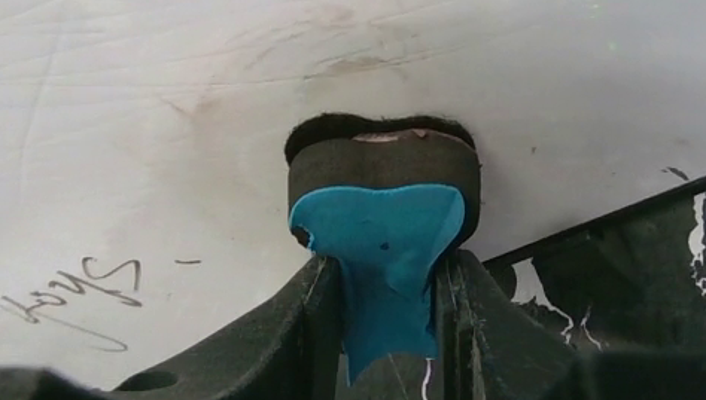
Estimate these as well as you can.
camera-nearest of the spot at pixel (37, 26) and the spot at pixel (620, 284)	the spot at pixel (37, 26)
line length the spot at pixel (172, 388) to the spot at pixel (261, 292)	110 millimetres
closer: the spot at pixel (24, 20) or the spot at pixel (685, 317)	the spot at pixel (24, 20)
lens-to-spot at pixel (532, 225) distance	157 millimetres
lens-to-spot at pixel (261, 292) distance	181 millimetres
estimated 3D distance, the spot at pixel (532, 225) to the spot at pixel (24, 20)	114 millimetres
distance from camera to the spot at pixel (172, 388)	72 millimetres
